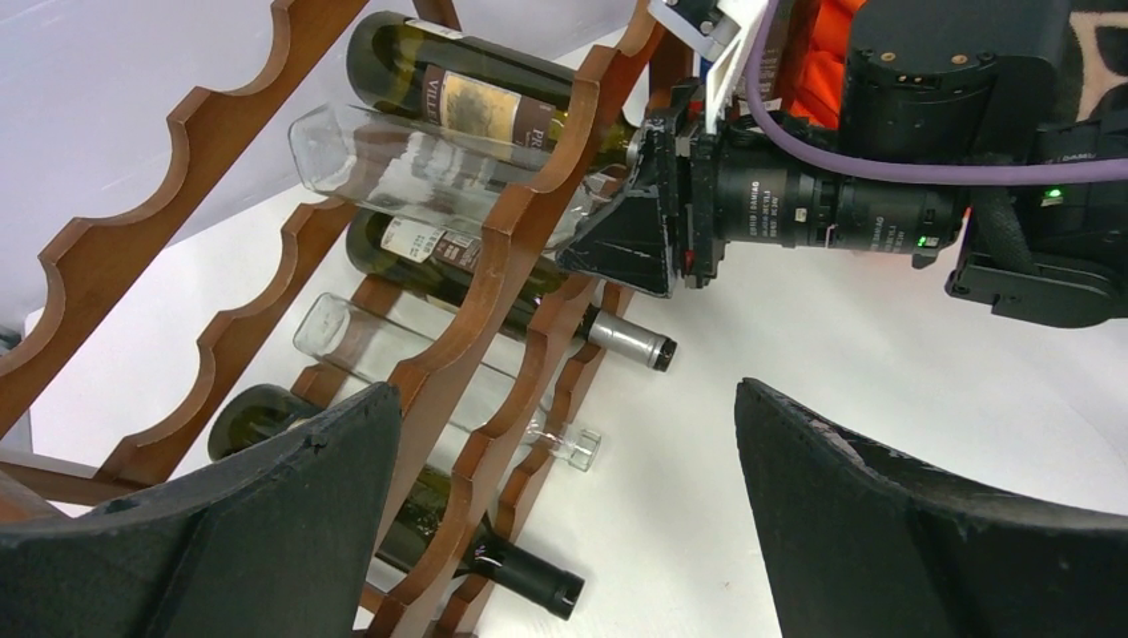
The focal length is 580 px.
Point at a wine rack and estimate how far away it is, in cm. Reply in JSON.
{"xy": [217, 120], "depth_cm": 32.5}
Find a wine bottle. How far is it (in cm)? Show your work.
Location: (436, 76)
Opposite edges: (445, 126), (470, 36)
Span in pixels = sqrt((470 - 445)^2 + (126 - 36)^2) = 93 px
Real span: about 6.6 cm
Distance from the camera = focal length * real span / span in pixels = 580 * 6.6 / 93 = 41.2 cm
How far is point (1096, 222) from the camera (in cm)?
21.7
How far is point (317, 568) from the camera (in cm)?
9.9
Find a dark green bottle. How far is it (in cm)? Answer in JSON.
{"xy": [264, 411], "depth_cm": 43.0}
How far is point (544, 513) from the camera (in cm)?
45.2
